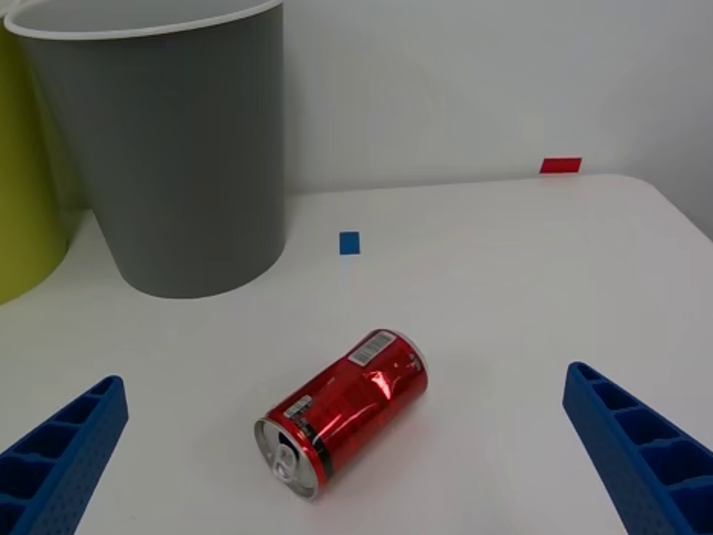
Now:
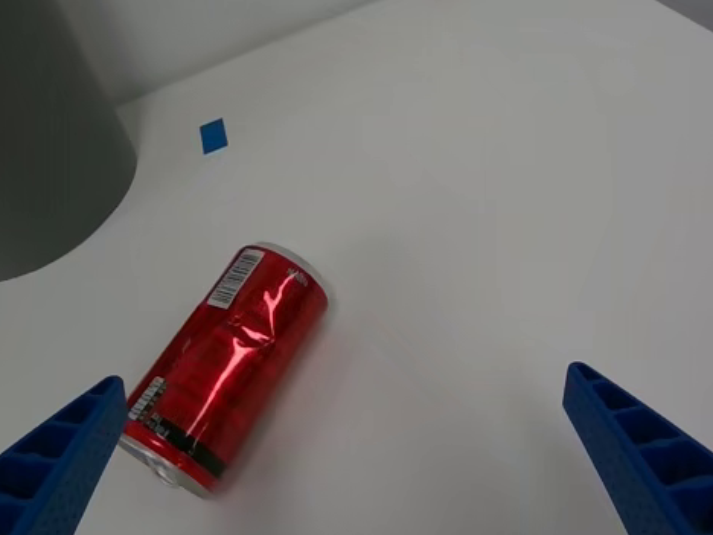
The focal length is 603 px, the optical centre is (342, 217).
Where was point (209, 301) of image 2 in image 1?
[350, 357]
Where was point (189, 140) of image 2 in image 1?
[330, 240]
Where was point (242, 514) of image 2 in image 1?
[330, 518]
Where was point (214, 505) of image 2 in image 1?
[309, 505]
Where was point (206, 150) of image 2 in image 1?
[342, 251]
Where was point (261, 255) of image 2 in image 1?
[393, 337]
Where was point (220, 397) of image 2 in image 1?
[347, 423]
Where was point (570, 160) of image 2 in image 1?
[627, 347]
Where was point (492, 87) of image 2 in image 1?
[577, 275]
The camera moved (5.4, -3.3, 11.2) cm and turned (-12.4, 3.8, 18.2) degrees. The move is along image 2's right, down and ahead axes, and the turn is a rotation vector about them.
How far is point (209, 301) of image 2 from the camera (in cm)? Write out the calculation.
In image 1: (350, 357)
Lens distortion: small
Without the rotation = (350, 357) rotated by (12.4, -3.8, -18.2) degrees = (333, 223)
Disparity in x = 333 - 209 = 124 px
Pixels from centre = 333 - 342 = -9 px
Depth = (focal length · move right - pixels from centre · move ahead) / disparity = (603 · 5.4 - (-9) · 11.2) / 124 = (3256.2 - (-100.8)) / 124 = 3357 / 124 = 27.1 cm
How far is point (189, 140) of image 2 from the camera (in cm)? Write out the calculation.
In image 1: (330, 240)
Lens distortion: small
Without the rotation = (330, 240) rotated by (12.4, -3.8, -18.2) degrees = (277, 119)
Disparity in x = 277 - 189 = 88 px
Pixels from centre = 277 - 342 = -65 px
Depth = (focal length · move right - pixels from centre · move ahead) / disparity = (603 · 5.4 - (-65) · 11.2) / 88 = (3256.2 - (-728)) / 88 = 3984.2 / 88 = 45.3 cm
